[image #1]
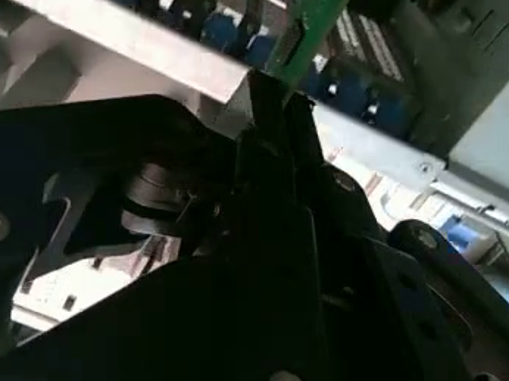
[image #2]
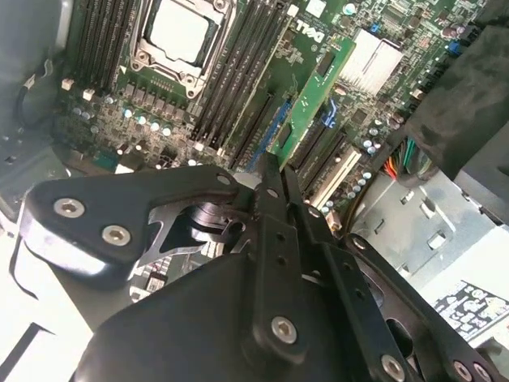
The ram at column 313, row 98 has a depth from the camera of sixteen centimetres.
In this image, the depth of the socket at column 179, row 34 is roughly twenty-seven centimetres.
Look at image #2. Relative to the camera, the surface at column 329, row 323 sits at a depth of eight centimetres.
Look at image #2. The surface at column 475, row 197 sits twenty centimetres from the camera.
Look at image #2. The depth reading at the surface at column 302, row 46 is twenty-eight centimetres.
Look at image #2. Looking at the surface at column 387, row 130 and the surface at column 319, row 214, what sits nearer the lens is the surface at column 319, row 214.
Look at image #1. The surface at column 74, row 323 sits seven centimetres from the camera.
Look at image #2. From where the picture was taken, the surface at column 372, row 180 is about thirty-five centimetres away.
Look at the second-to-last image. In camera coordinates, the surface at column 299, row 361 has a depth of seven centimetres.
